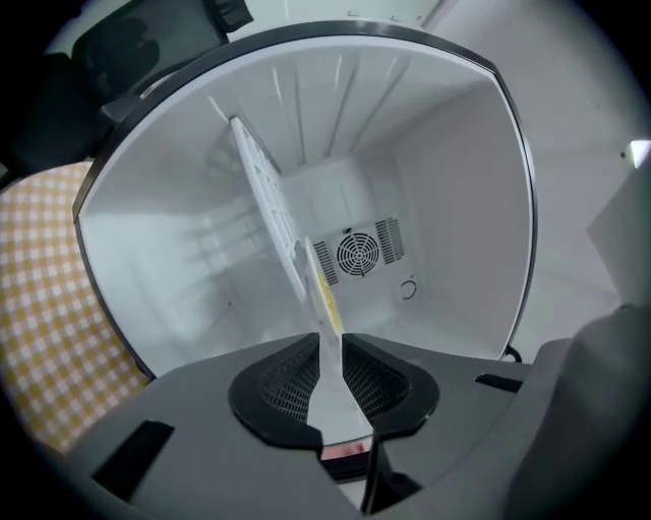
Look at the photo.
**Question:** Need to know the nearer one: point (x=186, y=234) or point (x=440, y=241).
**Answer:** Point (x=186, y=234)

**Question:** Tell me the distance from the viewpoint to point (x=396, y=202). Roughly is fine.
**Answer:** Approximately 27 centimetres

**Question:** What's the difference between how far point (x=274, y=327) is and how far point (x=218, y=307) is from the camera? Roughly is fine.
**Answer:** Approximately 9 centimetres

**Question:** Point (x=332, y=226) is how far from the camera? Roughly is fine.
**Answer:** Approximately 27 centimetres

**Question:** I'd like the distance from the camera to point (x=381, y=212). Roughly is fine.
**Answer:** Approximately 27 centimetres

**Question:** Point (x=186, y=234) and point (x=396, y=202): distance? Roughly is fine.
**Answer:** Approximately 36 centimetres

